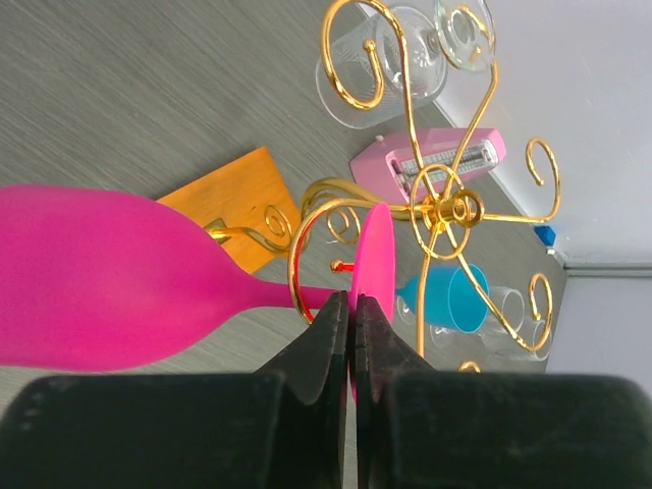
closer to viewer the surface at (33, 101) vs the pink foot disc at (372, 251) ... the pink foot disc at (372, 251)
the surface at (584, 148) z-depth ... 73.7 centimetres
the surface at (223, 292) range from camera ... 17.8 centimetres
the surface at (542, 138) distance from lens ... 75.6 centimetres
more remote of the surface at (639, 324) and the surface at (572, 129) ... the surface at (639, 324)
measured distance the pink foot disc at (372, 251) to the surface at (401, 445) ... 12.8 centimetres
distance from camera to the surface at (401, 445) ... 3.1 centimetres
